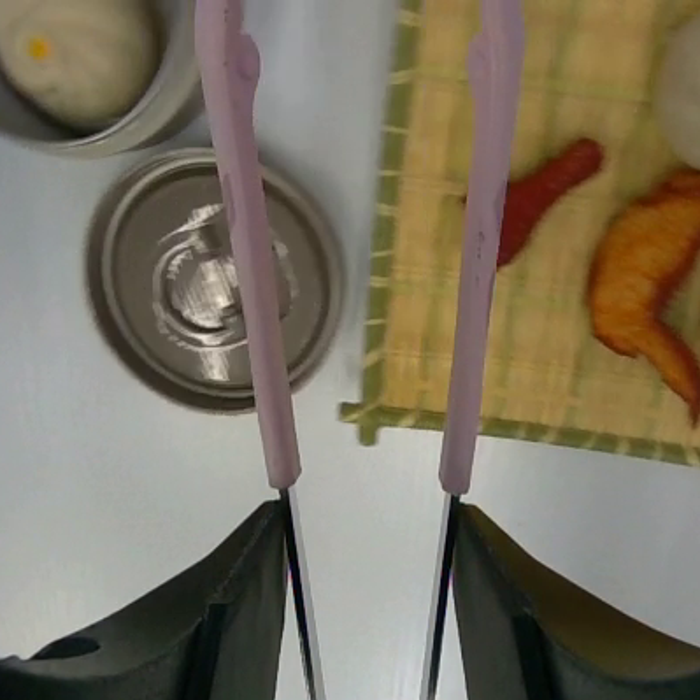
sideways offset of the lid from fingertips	Left by 9.4 centimeters.
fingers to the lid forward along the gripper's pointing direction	16.6 centimeters.
